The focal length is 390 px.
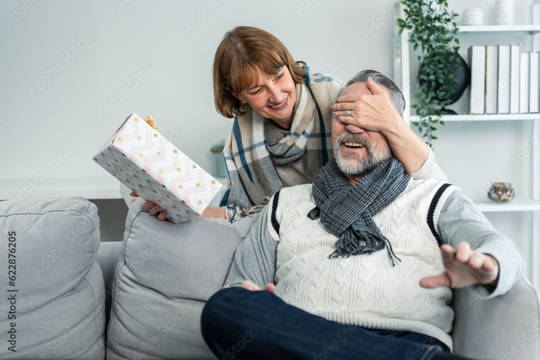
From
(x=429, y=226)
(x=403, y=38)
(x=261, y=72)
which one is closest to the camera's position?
(x=429, y=226)

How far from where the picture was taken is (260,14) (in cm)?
231

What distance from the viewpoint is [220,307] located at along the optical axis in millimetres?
837

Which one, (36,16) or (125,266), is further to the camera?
(36,16)

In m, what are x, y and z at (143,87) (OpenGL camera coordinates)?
(-0.77, 0.57, -2.39)

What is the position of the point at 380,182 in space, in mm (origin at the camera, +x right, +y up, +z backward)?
(324, -8, -1149)

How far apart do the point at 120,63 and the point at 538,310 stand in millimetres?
2354

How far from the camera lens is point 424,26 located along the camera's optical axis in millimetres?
2035

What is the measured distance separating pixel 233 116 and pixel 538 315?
1.27 m

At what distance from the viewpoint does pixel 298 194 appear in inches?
52.9

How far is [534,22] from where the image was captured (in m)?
2.24

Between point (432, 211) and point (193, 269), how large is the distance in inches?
28.6

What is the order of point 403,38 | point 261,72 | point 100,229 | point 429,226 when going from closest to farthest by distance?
point 429,226, point 261,72, point 403,38, point 100,229

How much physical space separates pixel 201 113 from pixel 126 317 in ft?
4.85

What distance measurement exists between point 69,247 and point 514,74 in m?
2.22

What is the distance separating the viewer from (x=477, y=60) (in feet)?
6.86

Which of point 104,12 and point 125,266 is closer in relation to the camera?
point 125,266

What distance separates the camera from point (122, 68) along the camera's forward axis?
2.38 m

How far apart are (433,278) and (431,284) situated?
12 mm

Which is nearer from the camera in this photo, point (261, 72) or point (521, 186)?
point (261, 72)

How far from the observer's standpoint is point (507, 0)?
2123mm

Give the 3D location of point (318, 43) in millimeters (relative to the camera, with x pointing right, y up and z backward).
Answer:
(287, 810, -2324)

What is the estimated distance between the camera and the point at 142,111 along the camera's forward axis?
242 cm
